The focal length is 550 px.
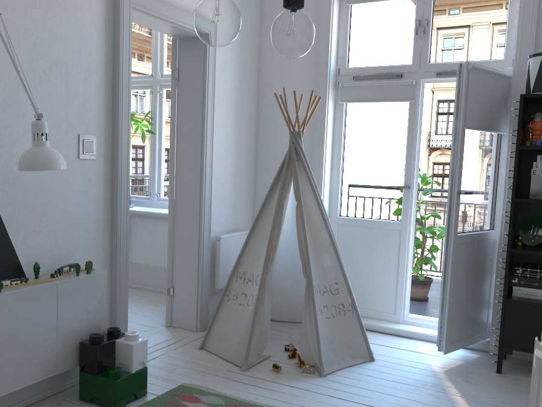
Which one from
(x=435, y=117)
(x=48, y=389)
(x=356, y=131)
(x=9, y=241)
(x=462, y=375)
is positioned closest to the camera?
(x=9, y=241)

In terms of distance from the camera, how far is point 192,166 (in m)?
3.87

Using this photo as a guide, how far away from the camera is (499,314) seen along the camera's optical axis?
12.2 ft

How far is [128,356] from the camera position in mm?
2723

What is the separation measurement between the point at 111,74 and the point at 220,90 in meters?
1.11

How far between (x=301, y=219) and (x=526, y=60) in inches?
68.6

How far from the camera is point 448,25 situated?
13.0 ft

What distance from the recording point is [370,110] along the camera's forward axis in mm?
4249

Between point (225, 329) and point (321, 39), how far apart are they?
88.8 inches

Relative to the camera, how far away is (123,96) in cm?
308

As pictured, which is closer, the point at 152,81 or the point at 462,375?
the point at 462,375

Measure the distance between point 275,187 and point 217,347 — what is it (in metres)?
1.11

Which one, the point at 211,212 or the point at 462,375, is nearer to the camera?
the point at 462,375

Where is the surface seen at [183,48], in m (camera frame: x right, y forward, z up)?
(-0.61, 3.86, 1.07)

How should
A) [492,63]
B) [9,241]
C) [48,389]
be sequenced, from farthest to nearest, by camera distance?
1. [492,63]
2. [48,389]
3. [9,241]

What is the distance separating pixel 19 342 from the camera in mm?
2407

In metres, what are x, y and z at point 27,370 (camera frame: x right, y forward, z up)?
(-1.11, 2.45, -0.76)

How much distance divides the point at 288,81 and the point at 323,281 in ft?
5.63

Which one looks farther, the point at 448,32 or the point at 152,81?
the point at 152,81

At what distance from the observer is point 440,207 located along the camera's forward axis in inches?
1011

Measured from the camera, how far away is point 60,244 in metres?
2.80

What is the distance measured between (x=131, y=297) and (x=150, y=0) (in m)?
2.61

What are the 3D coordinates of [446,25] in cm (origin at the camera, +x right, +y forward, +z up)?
(123, 398, 125)
